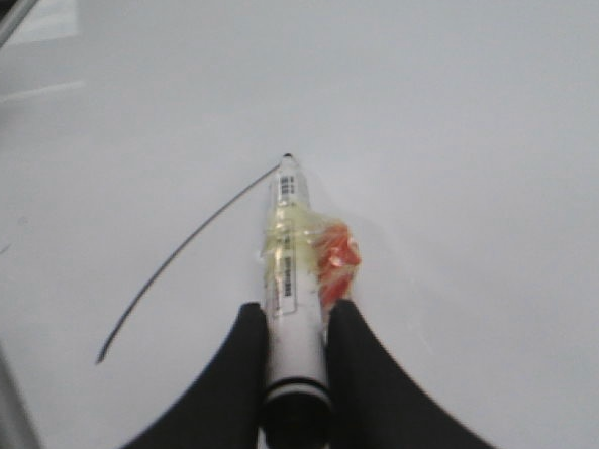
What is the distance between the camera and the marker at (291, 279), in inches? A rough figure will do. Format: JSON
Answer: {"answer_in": 5}
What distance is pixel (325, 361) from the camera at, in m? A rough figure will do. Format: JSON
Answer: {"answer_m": 0.11}
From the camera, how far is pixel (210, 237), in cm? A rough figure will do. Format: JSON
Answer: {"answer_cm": 23}
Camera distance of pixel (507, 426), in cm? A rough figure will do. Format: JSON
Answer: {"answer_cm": 16}
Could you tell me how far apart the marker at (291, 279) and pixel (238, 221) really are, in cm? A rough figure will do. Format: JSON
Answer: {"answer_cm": 11}
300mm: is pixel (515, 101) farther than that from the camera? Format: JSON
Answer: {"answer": false}
